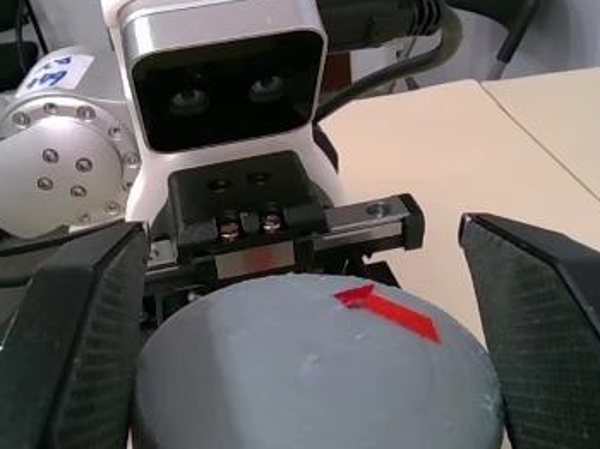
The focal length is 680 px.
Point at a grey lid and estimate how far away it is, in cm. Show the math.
Position in the image: (318, 437)
Edges: (134, 425), (501, 425)
Size in the image = 501 - 134 = 367 px
Physical size ~ 4.4 cm
Depth = focal length * physical size / size in the image = 680 * 4.4 / 367 = 8.2 cm
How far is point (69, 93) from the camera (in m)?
0.24
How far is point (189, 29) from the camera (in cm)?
13.9
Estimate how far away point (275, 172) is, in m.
0.18
